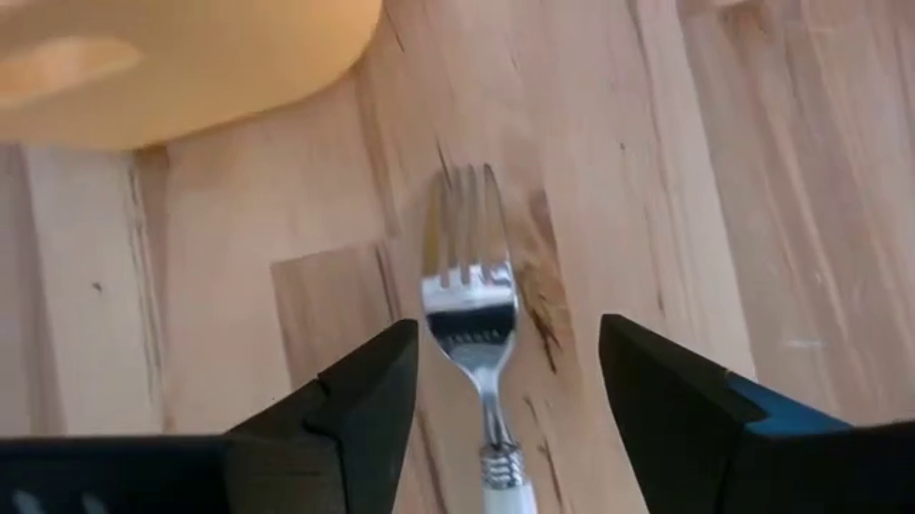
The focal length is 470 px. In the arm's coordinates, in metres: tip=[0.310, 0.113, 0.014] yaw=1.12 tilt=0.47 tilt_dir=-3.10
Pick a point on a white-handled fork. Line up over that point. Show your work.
White-handled fork: pixel (472, 306)
Where the gripper would land: (513, 334)
Gap right in the picture ≈ -0.010 m
Gap up in the picture ≈ 0.006 m
Picture right, in the arm's axes = (cos(yaw), sin(yaw)) = (cos(1.12), sin(1.12)) = (0.436, 0.900)
Picture up, in the arm's axes = (-sin(yaw), cos(yaw)) = (-0.900, 0.436)
Move = gap right × picture right + gap up × picture up = -0.010 × (0.436, 0.900) + 0.006 × (-0.900, 0.436) = (-0.010, -0.006) m
Goal = tip + move = (0.310, 0.113) + (-0.010, -0.006) = (0.300, 0.107) m
Distance to move = √((-0.010)² + (-0.006)²) = 0.012 m
Lined up already (within 0.02 m)? 0.012 < 0.02, so yes
